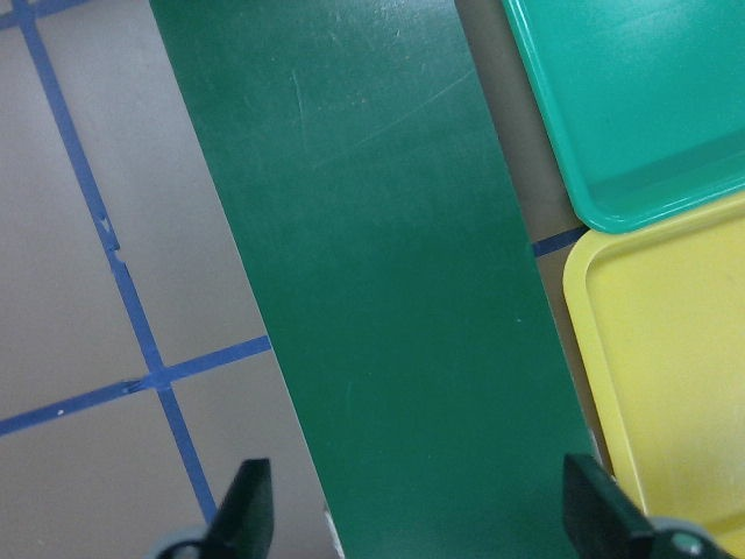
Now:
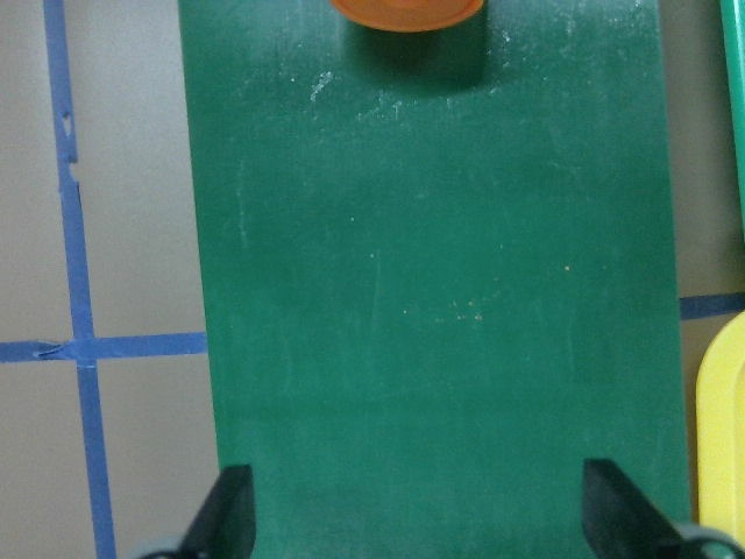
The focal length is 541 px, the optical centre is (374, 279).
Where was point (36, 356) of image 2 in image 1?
[126, 392]
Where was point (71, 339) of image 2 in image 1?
[148, 373]
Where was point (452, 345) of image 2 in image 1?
[413, 304]
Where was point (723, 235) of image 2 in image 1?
[559, 195]
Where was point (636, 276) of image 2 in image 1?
[504, 239]
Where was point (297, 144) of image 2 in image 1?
[293, 210]
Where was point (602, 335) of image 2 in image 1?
[494, 276]
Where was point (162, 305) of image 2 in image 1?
[208, 332]
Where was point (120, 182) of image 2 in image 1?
[155, 255]
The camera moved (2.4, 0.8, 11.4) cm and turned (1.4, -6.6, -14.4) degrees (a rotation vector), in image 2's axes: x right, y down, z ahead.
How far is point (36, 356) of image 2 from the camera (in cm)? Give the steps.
Match in image 1: (126, 392)
Lens distortion: small
Corrected for the turn = (126, 392) rotated by (-1.4, 6.6, 14.4) degrees = (176, 345)
Disparity in x = 176 - 36 = 140 px
Pixels from centre = 176 - 374 = -198 px
Depth = (focal length · move right - pixels from centre · move ahead) / disparity = (541 · 2.4 - (-198) · 11.4) / 140 = (1298.4 - (-2257.2)) / 140 = 3555.6 / 140 = 25.4 cm
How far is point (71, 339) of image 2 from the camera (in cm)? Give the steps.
Match in image 1: (148, 373)
Lens distortion: small
Corrected for the turn = (148, 373) rotated by (-1.4, 6.6, 14.4) degrees = (200, 333)
Disparity in x = 200 - 71 = 129 px
Pixels from centre = 200 - 374 = -174 px
Depth = (focal length · move right - pixels from centre · move ahead) / disparity = (541 · 2.4 - (-174) · 11.4) / 129 = (1298.4 - (-1983.6)) / 129 = 3282 / 129 = 25.4 cm
